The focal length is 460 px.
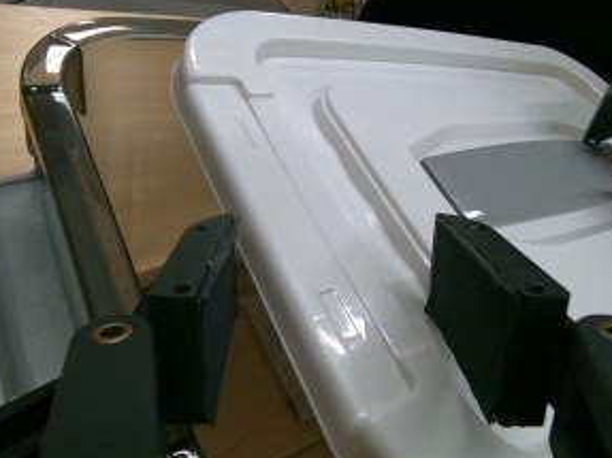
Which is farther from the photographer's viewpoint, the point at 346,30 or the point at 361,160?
the point at 346,30

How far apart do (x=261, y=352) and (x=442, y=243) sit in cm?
15.9

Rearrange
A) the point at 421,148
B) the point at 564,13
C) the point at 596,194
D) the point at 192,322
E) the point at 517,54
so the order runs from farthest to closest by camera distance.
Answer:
the point at 564,13 → the point at 517,54 → the point at 596,194 → the point at 421,148 → the point at 192,322

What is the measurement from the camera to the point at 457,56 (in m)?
0.224

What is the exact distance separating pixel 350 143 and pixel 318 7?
77.88 inches

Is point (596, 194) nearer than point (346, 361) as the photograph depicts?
No

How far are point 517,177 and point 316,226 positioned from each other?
114 mm

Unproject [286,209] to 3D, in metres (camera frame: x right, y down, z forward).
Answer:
(-0.004, -0.004, 0.107)

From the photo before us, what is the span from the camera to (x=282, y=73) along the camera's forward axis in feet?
0.561

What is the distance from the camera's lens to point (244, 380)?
0.727 feet

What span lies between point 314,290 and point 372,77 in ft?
0.414

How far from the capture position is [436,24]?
1.320 meters

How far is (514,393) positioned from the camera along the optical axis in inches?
2.91

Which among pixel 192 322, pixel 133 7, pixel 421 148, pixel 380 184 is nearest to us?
pixel 192 322

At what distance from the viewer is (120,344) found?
64mm

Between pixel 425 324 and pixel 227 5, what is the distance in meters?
1.996

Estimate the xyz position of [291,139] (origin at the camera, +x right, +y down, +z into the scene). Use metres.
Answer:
(-0.004, -0.026, 0.132)

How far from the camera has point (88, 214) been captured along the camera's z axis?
0.103 meters

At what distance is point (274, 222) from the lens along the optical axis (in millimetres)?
101

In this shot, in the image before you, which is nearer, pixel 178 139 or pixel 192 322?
pixel 192 322

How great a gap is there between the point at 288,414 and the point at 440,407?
14.5 centimetres

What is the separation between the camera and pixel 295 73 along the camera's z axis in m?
0.174

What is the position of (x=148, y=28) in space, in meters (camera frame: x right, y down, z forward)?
(-0.052, -0.066, 0.150)
